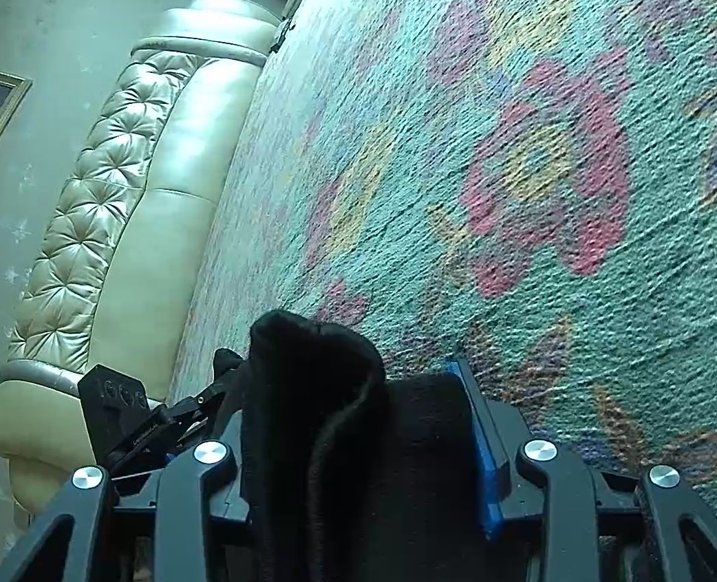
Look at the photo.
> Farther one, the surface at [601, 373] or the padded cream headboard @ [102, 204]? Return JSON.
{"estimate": "padded cream headboard @ [102, 204]"}
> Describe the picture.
A gripper holds a piece of dark fabric in front of a green floral-patterned cloth surface, with a tufted cream headboard at the left.
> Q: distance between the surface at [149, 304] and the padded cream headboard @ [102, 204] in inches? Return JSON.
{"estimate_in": 16.1}
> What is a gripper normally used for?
It is used for grasping and holding objects so they can be moved.
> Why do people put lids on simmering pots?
A lid traps heat and steam, so the food cooks faster and loses less water.
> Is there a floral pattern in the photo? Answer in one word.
Yes
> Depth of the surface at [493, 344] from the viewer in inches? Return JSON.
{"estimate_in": 4.8}
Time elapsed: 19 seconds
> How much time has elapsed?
19 seconds
